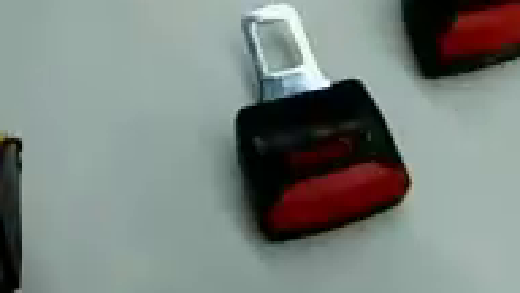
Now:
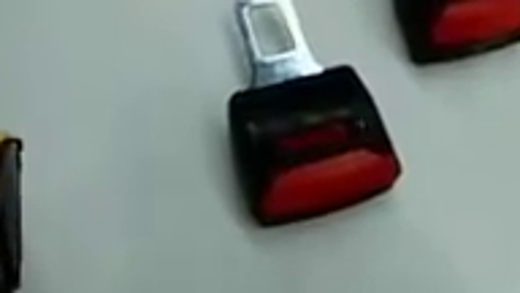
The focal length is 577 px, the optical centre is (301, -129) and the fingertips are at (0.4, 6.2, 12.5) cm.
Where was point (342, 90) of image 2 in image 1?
[350, 104]
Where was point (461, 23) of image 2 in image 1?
[470, 35]
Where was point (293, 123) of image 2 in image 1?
[302, 137]
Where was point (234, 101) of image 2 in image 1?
[241, 116]
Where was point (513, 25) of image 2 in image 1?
out of view
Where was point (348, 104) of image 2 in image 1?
[356, 117]
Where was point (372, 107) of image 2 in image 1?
[380, 120]
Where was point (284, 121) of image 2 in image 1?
[292, 135]
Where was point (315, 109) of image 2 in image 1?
[323, 123]
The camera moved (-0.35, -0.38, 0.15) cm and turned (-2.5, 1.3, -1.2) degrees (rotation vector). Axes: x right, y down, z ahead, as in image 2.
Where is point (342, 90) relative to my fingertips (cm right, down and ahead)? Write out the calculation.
Same point in image 1: (350, 104)
Lens distortion: too large to triangulate
Estimated depth ≈ 19.0 cm
Right of the camera ≈ 1.4 cm
Down from the camera ≈ 7.6 cm
From the fingertips = (right, down, depth) - fingertips = (1.4, 7.6, 19.0) - (0.4, 6.2, 12.5) = (1.0, 1.4, 6.5) cm
Would the fingertips close on that exact spot? no
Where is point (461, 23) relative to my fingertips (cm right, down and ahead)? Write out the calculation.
Same point in image 1: (470, 35)
Lens distortion: too large to triangulate
Estimated depth ≈ 21.2 cm
Right of the camera ≈ 6.2 cm
Down from the camera ≈ 5.9 cm
From the fingertips = (right, down, depth) - fingertips = (6.2, 5.9, 21.2) - (0.4, 6.2, 12.5) = (5.8, -0.3, 8.7) cm
Would the fingertips close on that exact spot? no
